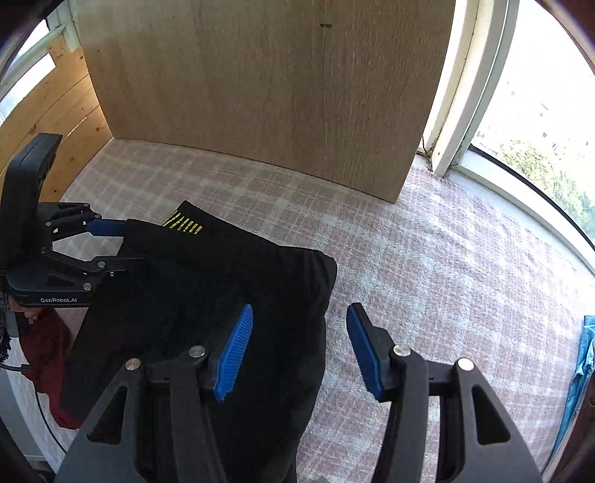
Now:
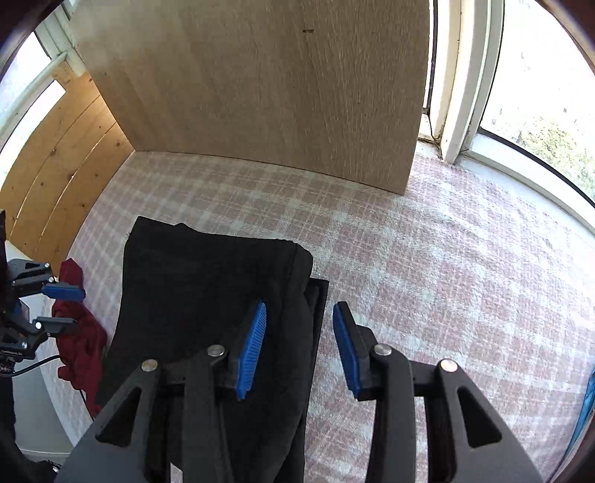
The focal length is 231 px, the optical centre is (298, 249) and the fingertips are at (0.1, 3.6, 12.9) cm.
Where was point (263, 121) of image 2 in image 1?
[259, 116]
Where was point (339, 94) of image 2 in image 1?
[345, 95]
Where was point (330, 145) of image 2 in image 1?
[326, 147]
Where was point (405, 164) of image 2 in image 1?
[402, 172]
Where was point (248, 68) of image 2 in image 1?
[254, 60]
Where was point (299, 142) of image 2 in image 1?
[293, 141]
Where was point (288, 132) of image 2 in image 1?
[283, 129]
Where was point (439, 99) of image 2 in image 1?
[436, 112]
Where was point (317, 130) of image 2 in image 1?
[314, 130]
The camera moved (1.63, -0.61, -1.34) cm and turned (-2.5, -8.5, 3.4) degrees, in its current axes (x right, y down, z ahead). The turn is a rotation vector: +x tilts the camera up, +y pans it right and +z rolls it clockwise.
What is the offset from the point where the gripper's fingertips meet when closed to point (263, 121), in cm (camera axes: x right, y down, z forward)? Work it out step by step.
Match in image 1: (259, 116)
Lens distortion: too large to triangulate
Depth by eye ≈ 19.7 cm
Right of the camera ≈ -3.4 cm
Down from the camera ≈ -12.4 cm
From the fingertips = (right, down, depth) − fingertips = (-3.4, -12.4, 19.7) − (0.1, 3.6, 12.9) = (-3.5, -16.0, 6.8) cm
Is that point where the fingertips would close? no
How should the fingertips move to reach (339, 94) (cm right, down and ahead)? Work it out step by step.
Match in image 1: (345, 95)
Lens distortion: noticeable, but triangulation still works here
Corrected for the turn = (345, 95) rotated by (2.5, 8.5, -3.4) degrees = (374, 69)
Disparity in x = 374 − 339 = 35 px
Pixels from centre = 374 − 298 = 76 px
Depth = (focal length × move right − pixels from centre × move ahead) ÷ disparity = (231 × 1.63 − 76 × (-1.34)) ÷ 35 = (376.53 − (-101.84)) ÷ 35 = 478.37 ÷ 35 = 13.7 cm
Right of the camera ≈ 2.9 cm
Down from the camera ≈ -11.2 cm
From the fingertips = (right, down, depth) − fingertips = (2.9, -11.2, 13.7) − (0.1, 3.6, 12.9) = (2.8, -14.8, 0.8) cm
Is that point where the fingertips would close? no
